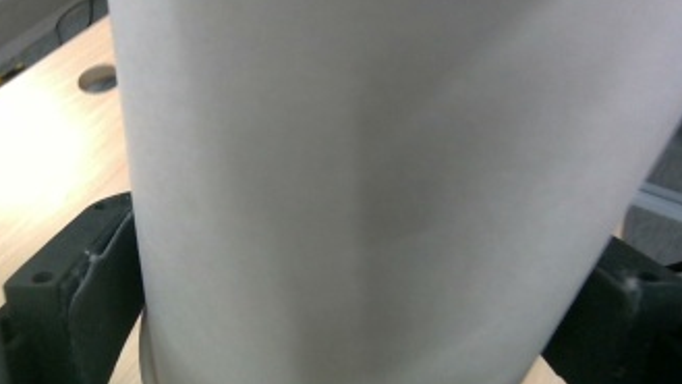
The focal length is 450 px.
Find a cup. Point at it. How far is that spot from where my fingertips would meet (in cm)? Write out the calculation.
Where the fingertips would meet: pixel (314, 217), depth ~ 11.4 cm
Cup: pixel (376, 177), depth ~ 4.9 cm
Ahead = object depth - fingertip depth = 4.9 - 11.4 = -6.5 cm
Right of the fingertips ~ 0.1 cm
Down from the fingertips ~ -0.8 cm
Straight-line distance = sqrt(ahead**2 + right**2 + down**2) = sqrt((-6.5)**2 + 0.1**2 + (-0.8)**2) = 6.5 cm
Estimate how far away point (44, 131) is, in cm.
43.5
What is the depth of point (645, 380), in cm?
6.7
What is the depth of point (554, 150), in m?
0.05
